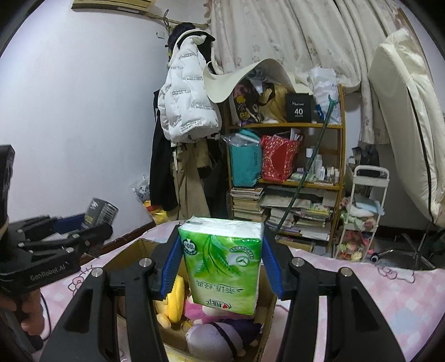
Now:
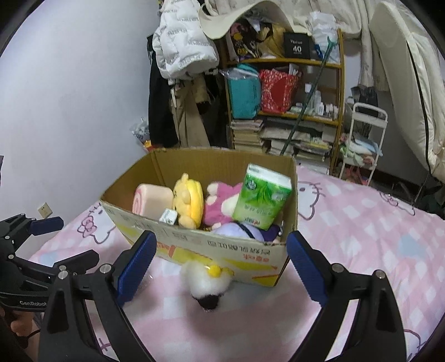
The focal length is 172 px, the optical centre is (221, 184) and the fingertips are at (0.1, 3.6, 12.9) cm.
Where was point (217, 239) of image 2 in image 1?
[187, 356]
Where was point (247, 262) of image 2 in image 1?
out of view
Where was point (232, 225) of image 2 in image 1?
[210, 328]
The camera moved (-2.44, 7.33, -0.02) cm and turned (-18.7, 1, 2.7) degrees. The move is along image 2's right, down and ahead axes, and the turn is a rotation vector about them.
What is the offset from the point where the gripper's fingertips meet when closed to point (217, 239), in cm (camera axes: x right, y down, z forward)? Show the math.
Match in image 1: (187, 356)
Lens distortion: too large to triangulate
Depth by eye ≈ 13.9 cm
Right of the camera ≈ -0.3 cm
Down from the camera ≈ 4.6 cm
From the fingertips = (right, down, depth) - fingertips = (-0.3, 4.6, 13.9) - (0.1, 3.6, 12.9) = (-0.4, 1.0, 1.0) cm
Between the fingers? maybe
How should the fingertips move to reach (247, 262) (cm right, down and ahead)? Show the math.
Match in image 1: out of view, so can't triangulate
Depth by eye ≈ 15.5 cm
Right of the camera ≈ 2.5 cm
Down from the camera ≈ 7.6 cm
From the fingertips = (right, down, depth) - fingertips = (2.5, 7.6, 15.5) - (0.1, 3.6, 12.9) = (2.4, 4.0, 2.6) cm
Between the fingers? no
